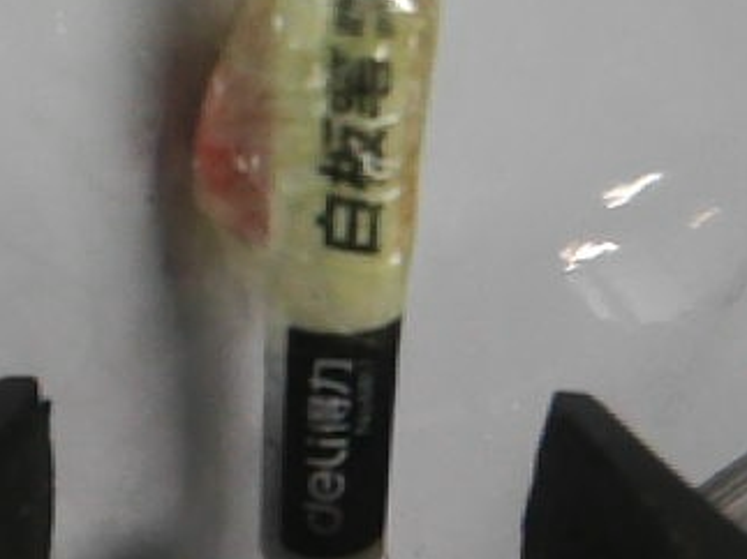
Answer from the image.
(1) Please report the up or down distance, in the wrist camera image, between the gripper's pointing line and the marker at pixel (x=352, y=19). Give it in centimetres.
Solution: up 4.7
